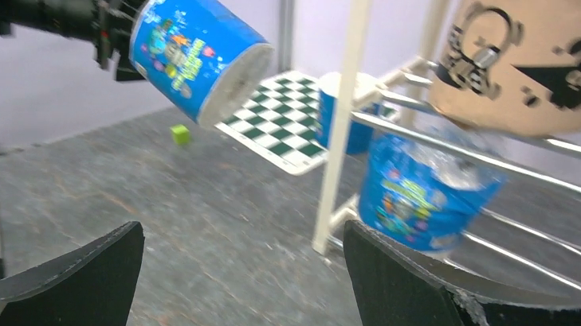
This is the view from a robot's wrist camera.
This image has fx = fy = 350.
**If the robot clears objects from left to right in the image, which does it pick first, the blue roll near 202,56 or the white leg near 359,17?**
the blue roll

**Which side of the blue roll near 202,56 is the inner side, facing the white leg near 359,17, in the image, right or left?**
right

